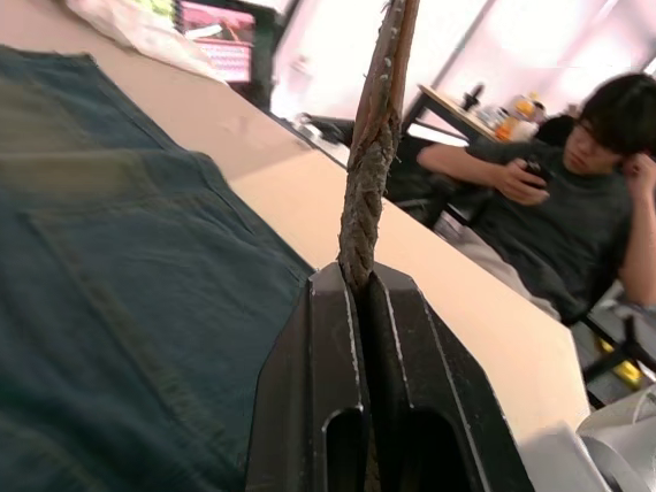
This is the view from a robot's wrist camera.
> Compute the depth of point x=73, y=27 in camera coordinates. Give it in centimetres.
~47.6 cm.
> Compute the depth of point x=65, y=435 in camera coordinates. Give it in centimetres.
~16.7 cm.
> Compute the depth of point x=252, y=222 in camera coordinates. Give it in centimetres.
~36.2 cm.
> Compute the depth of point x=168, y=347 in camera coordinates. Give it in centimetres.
~22.9 cm.
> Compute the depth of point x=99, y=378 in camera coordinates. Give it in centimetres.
~19.5 cm.
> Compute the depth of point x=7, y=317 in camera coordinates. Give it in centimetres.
~19.1 cm.
